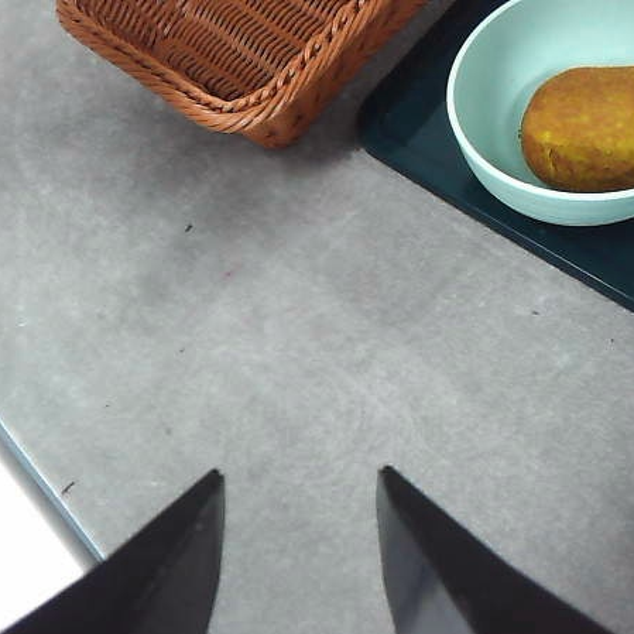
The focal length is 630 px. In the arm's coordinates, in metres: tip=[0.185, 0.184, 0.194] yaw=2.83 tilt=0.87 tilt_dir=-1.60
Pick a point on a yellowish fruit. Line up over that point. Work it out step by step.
Yellowish fruit: at (606, 129)
Where the gripper would land: (423, 579)
Error right in the image ≈ 0.097 m
Error up in the image ≈ 0.170 m
Image right, in the arm's axes = (cos(yaw), sin(yaw)) = (cos(2.83), sin(2.83)) = (-0.952, 0.307)
Image up, in the arm's axes = (-sin(yaw), cos(yaw)) = (-0.307, -0.952)
Move = error right * image right + error up * image up = 0.097 * (-0.952, 0.307) + 0.170 * (-0.307, -0.952) = (-0.145, -0.132) m
Goal = tip + move = (0.185, 0.184) + (-0.145, -0.132) = (0.040, 0.052) m
Distance to move = sqrt((-0.145)^2 + (-0.132)^2) = 0.196 m
Lined up before the move (within 0.02 m)? 0.196 >= 0.02, so no
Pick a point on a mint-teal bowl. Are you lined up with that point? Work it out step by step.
Mint-teal bowl: at (479, 85)
Where the gripper would land: (423, 579)
Error right in the image ≈ 0.050 m
Error up in the image ≈ 0.210 m
Image right, in the arm's axes = (cos(yaw), sin(yaw)) = (cos(2.83), sin(2.83)) = (-0.952, 0.307)
Image up, in the arm's axes = (-sin(yaw), cos(yaw)) = (-0.307, -0.952)
Move = error right * image right + error up * image up = 0.050 * (-0.952, 0.307) + 0.210 * (-0.307, -0.952) = (-0.112, -0.185) m
Goal = tip + move = (0.185, 0.184) + (-0.112, -0.185) = (0.073, -0.001) m
Distance to move = sqrt((-0.112)^2 + (-0.185)^2) = 0.216 m
Lined up (within 0.02 m)? 0.216 >= 0.02, so no
